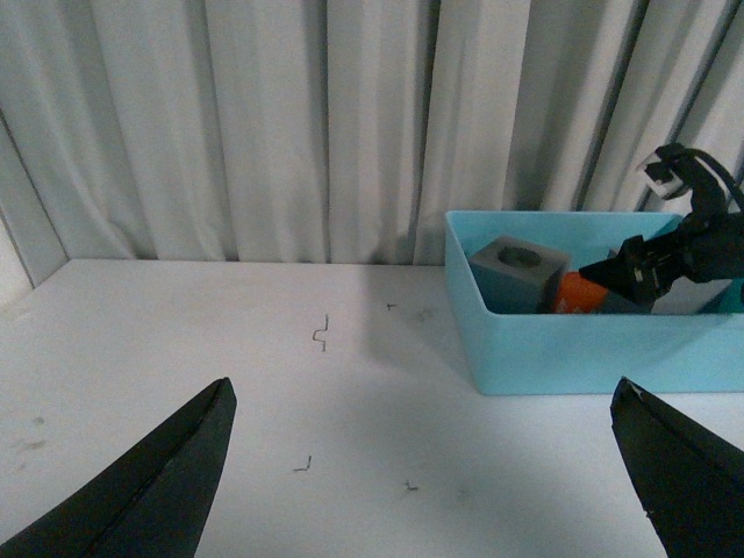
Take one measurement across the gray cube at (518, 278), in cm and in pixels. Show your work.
Real size ≈ 9.4 cm
Edge pixels: (471, 265), (555, 289)
Size in the image = √((555 − 471)² + (289 − 265)²) = 87 px
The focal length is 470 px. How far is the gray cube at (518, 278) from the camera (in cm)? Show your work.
Depth = focal length × real size ÷ size in the image = 470 × 9.4 ÷ 87 = 50.8 cm
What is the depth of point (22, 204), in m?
0.597
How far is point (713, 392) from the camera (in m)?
0.467
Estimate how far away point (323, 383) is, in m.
0.477
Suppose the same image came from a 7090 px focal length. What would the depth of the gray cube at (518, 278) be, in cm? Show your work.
Depth = focal length × real size ÷ size in the image = 7090 × 9.4 ÷ 87 = 766.0 cm
